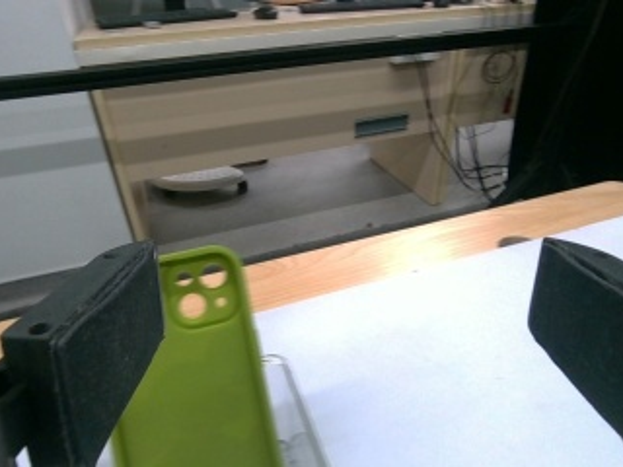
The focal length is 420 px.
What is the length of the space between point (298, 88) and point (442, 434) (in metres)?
1.257

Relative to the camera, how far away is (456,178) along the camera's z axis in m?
1.812

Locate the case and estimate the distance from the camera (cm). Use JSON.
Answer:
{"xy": [205, 380], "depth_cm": 21.1}

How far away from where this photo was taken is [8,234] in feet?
4.015

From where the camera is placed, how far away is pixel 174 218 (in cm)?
176.2

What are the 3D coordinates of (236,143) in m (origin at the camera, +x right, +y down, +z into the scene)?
(-0.248, -0.298, 1.383)

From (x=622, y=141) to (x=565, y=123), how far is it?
16.7 cm

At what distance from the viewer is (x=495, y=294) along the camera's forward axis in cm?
37.3

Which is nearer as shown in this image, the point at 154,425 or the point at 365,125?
the point at 154,425

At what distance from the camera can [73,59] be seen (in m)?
1.068

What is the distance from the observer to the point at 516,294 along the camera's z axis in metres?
0.372

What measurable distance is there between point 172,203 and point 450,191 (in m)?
1.220

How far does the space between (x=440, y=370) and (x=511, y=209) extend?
0.313 meters

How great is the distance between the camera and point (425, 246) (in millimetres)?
478

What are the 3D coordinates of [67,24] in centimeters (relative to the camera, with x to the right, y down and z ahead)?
(-61.5, -52.7, 103.7)

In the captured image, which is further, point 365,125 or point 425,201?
point 425,201

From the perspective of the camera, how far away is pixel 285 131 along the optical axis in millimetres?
1422
